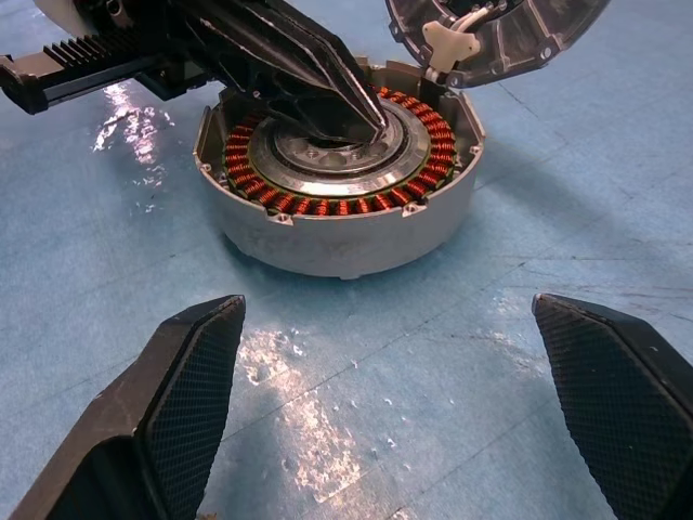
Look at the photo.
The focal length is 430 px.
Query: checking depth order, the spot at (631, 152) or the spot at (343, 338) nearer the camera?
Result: The spot at (343, 338).
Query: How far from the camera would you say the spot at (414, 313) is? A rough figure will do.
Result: 13cm.
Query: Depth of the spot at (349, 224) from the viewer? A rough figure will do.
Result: 12cm.
